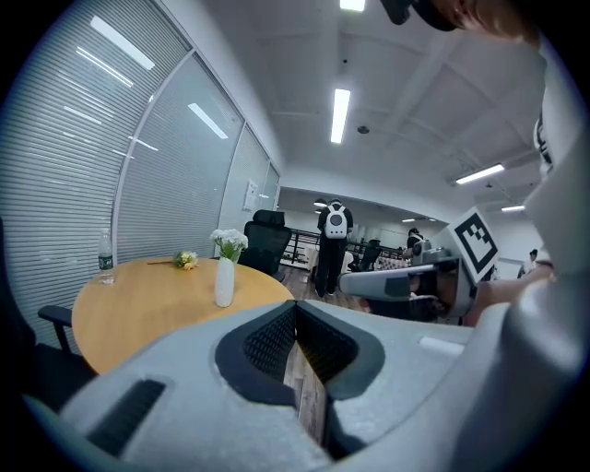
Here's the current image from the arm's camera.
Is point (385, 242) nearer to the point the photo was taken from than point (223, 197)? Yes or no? No
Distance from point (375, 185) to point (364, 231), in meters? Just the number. 1.65
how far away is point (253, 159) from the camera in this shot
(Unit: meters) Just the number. 1.99
